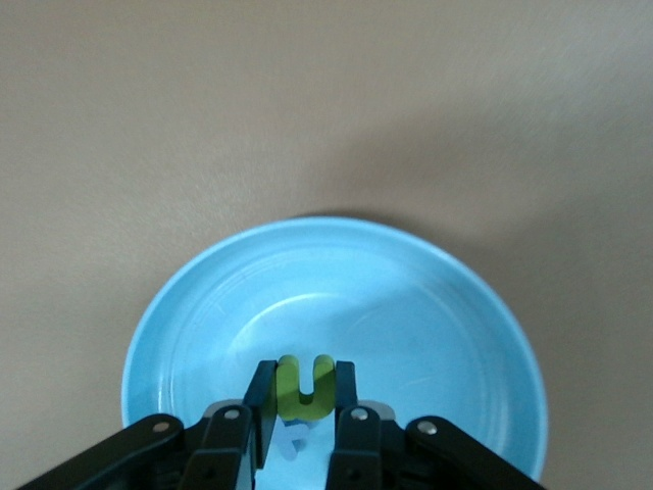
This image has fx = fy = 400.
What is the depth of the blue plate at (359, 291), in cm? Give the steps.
Real span: about 17.5 cm
Opposite edges: (147, 309), (535, 360)
Span in pixels = sqrt((535 - 147)^2 + (360 - 309)^2) = 391 px
Depth = focal length * real span / span in pixels = 400 * 17.5 / 391 = 17.9 cm
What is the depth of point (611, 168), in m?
0.181
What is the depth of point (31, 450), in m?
0.235
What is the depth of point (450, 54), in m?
0.179
